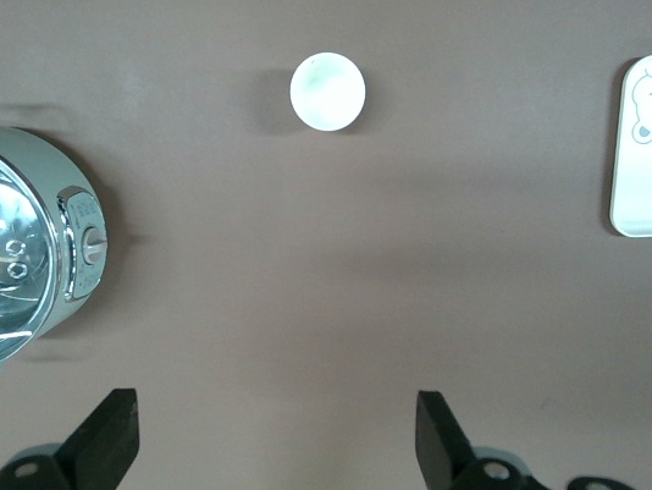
**Question:** For this image, determine the depth of the spot at pixel (381, 331).
**Answer:** approximately 63.1 cm

**Question:** For this image, determine the depth of the spot at pixel (399, 389).
**Answer:** approximately 65.1 cm

**Question:** For this image, determine the depth of the spot at pixel (373, 190).
**Answer:** approximately 59.1 cm

**Question:** For this image, determine the depth of the spot at pixel (238, 205).
**Answer:** approximately 58.3 cm

